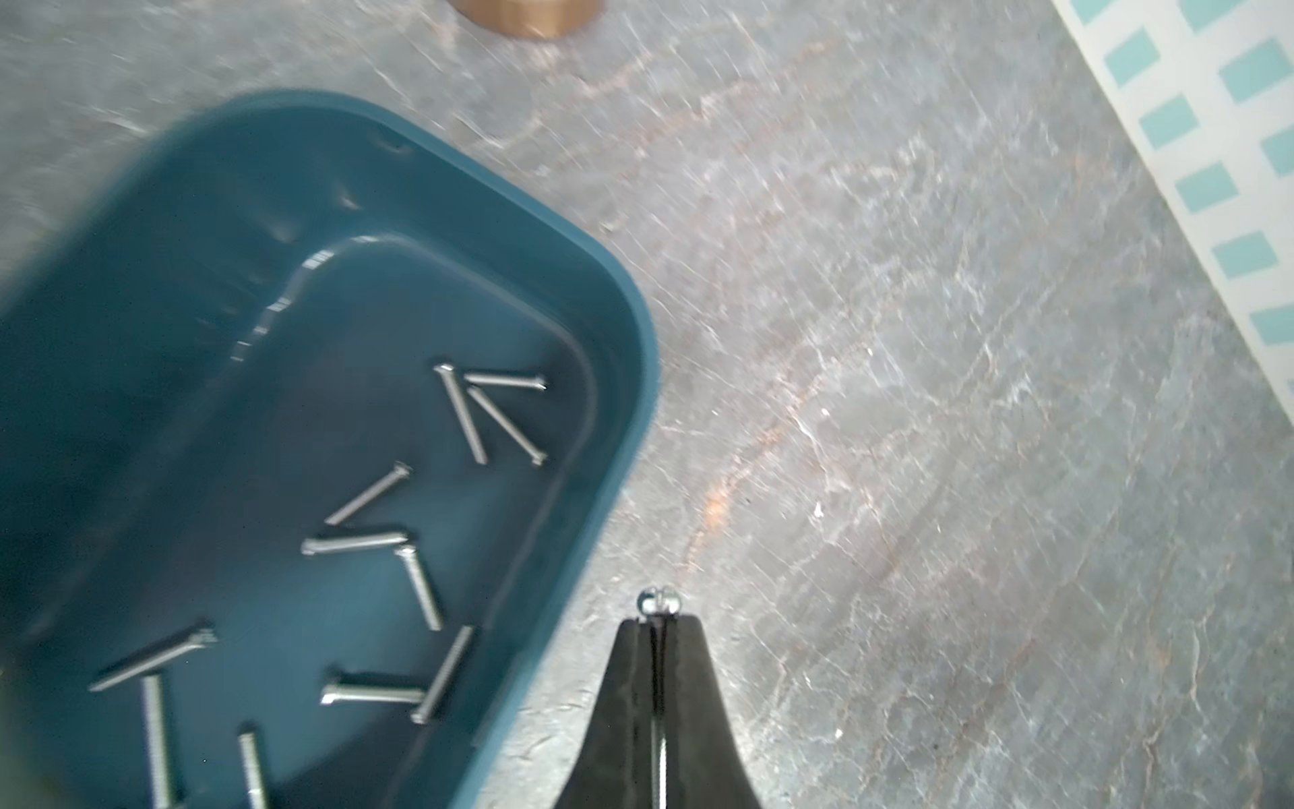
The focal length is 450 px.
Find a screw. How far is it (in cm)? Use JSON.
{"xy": [442, 369], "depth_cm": 18.8}
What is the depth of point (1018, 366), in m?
0.278
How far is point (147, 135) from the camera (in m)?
0.187
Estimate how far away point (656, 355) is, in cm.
15.2
